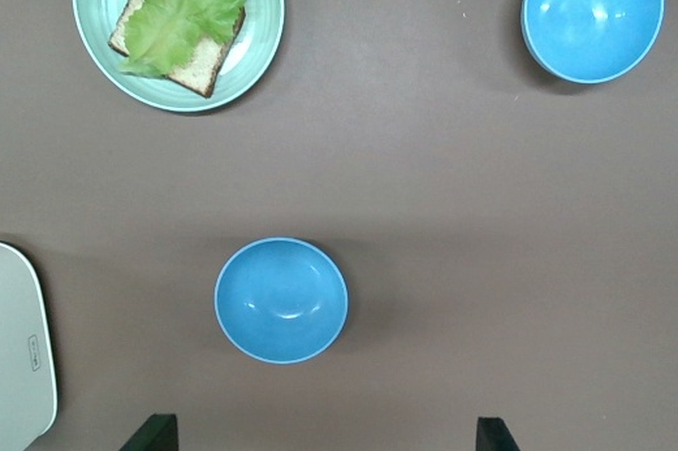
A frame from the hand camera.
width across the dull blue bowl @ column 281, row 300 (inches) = 5.3
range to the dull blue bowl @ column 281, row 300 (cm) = 55.8
